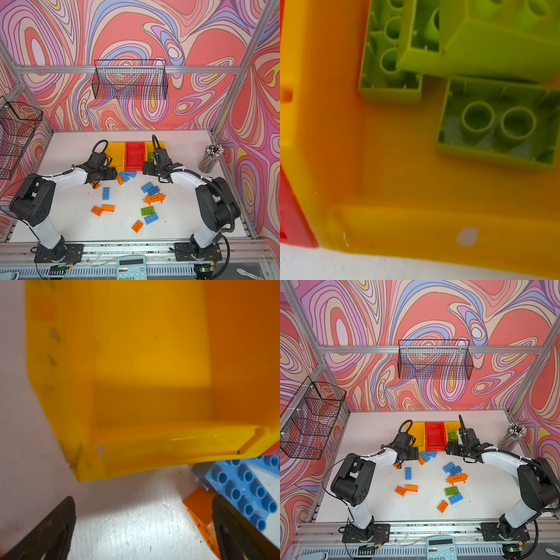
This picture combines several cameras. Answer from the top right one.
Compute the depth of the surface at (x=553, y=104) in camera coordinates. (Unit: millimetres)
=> Looking through the camera, the surface at (x=553, y=104) is about 143 millimetres away.
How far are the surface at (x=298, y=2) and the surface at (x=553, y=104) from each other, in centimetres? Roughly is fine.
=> The direct distance between the surface at (x=298, y=2) and the surface at (x=553, y=104) works out to 11 centimetres.
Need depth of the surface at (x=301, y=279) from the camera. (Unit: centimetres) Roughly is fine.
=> Along the camera's viewing axis, the surface at (x=301, y=279) is 16 centimetres out.
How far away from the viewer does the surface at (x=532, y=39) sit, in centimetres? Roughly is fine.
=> The surface at (x=532, y=39) is at a depth of 12 centimetres.
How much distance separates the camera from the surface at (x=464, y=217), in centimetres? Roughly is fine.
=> From the lens, the surface at (x=464, y=217) is about 12 centimetres away.
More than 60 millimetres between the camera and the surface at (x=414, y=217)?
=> Yes
